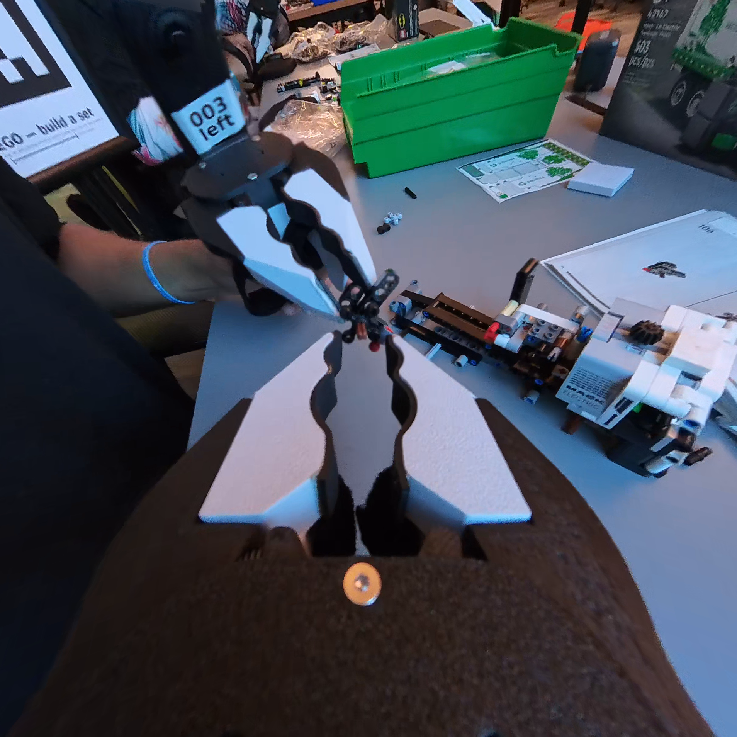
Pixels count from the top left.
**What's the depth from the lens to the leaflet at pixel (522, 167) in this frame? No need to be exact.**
17 inches

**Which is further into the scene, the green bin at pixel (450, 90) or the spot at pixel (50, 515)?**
the green bin at pixel (450, 90)

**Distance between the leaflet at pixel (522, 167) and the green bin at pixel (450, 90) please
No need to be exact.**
5 inches

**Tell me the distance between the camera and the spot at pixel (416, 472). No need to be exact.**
3 inches

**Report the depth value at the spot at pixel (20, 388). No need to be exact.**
7 inches

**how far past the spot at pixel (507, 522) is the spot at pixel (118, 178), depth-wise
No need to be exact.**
32 inches

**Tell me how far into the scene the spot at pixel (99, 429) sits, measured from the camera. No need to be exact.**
8 inches

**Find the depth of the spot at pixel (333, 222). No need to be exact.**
7 inches

